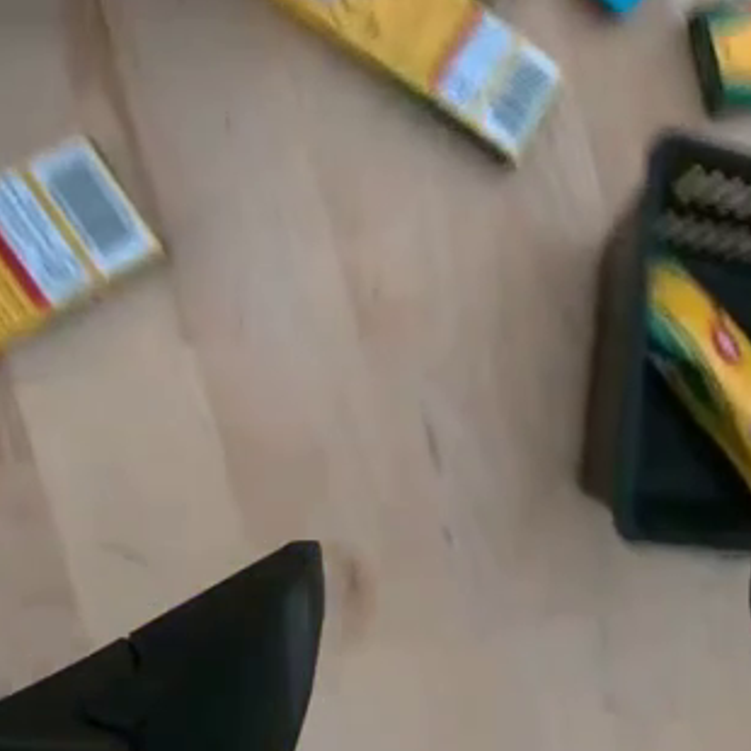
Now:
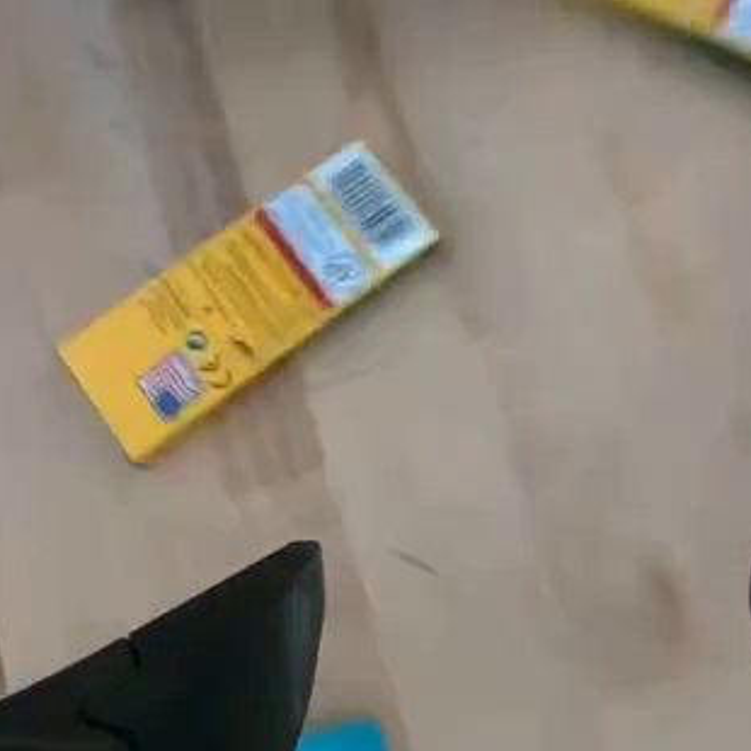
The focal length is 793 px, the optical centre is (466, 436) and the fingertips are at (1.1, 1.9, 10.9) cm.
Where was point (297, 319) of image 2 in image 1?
[9, 314]
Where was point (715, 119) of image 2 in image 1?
[428, 169]
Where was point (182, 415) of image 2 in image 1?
out of view
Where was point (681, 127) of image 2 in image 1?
[399, 170]
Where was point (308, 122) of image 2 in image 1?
[28, 104]
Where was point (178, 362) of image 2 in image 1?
out of view
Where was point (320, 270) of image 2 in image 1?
[35, 266]
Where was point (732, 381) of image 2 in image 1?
[421, 397]
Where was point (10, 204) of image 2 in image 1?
out of view
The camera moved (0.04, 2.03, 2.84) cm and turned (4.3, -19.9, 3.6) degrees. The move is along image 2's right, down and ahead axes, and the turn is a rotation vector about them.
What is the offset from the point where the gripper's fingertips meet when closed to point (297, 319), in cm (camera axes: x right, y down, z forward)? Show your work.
Match in image 1: (9, 314)
Lens distortion: small
With the camera's turn undone = (9, 314) rotated by (-4.3, 19.9, -3.6) degrees = (323, 403)
Shift in y = 403 - 319 = 84 px
Pixels from centre = 403 - 436 = -33 px
Depth = (focal length * move down - pixels from centre * move ahead) / shift = (793 * 2.03 - (-33) * 2.84) / 84 = (1609.79 - (-93.72)) / 84 = 1703.51 / 84 = 20.3 cm
Right of the camera = (x - centre x) * depth / focal length = (297 - 466) * 20.3 / 793 = -4.3 cm
Down from the camera = (y - centre y) * depth / focal length = (319 - 436) * 20.3 / 793 = -3.0 cm
From the fingertips = (right, down, depth) - fingertips = (-4.3, -3.0, 20.3) - (1.1, 1.9, 10.9) = (-5.4, -4.9, 9.4) cm
Would the fingertips close on that exact spot? no
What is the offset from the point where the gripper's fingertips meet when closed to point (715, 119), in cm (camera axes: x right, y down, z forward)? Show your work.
Match in image 1: (428, 169)
Lens distortion: small
With the camera's turn undone = (428, 169) rotated by (-4.3, 19.9, -3.6) degrees = (693, 219)
Shift in y = 219 - 119 = 100 px
Pixels from centre = 219 - 436 = -217 px
Depth = (focal length * move down - pixels from centre * move ahead) / shift = (793 * 2.03 - (-217) * 2.84) / 100 = (1609.79 - (-616.28)) / 100 = 2226.07 / 100 = 22.3 cm
Right of the camera = (x - centre x) * depth / focal length = (715 - 466) * 22.3 / 793 = 7.0 cm
Down from the camera = (y - centre y) * depth / focal length = (119 - 436) * 22.3 / 793 = -8.9 cm
From the fingertips = (right, down, depth) - fingertips = (7.0, -8.9, 22.3) - (1.1, 1.9, 10.9) = (5.9, -10.8, 11.4) cm
Would the fingertips close on that exact spot? no
